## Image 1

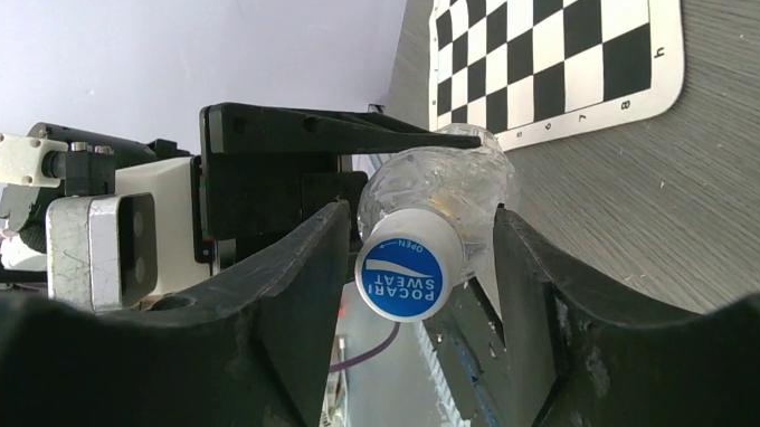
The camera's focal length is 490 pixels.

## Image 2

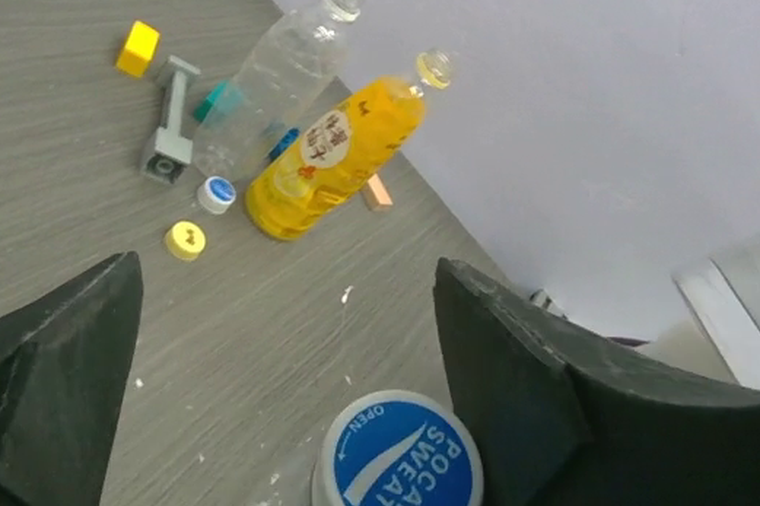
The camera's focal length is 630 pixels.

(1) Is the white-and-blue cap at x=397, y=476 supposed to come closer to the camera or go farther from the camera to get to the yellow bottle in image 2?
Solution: farther
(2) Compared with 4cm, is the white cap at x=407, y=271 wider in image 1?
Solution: No.
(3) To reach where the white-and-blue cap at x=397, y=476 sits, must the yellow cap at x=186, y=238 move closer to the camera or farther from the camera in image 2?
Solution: closer
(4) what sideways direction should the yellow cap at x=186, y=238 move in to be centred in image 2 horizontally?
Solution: right
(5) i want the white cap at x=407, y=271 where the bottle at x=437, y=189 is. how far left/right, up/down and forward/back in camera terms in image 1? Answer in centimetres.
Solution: 1 right, then 2 up, then 4 forward
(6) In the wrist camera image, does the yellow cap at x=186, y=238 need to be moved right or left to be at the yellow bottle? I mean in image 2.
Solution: right
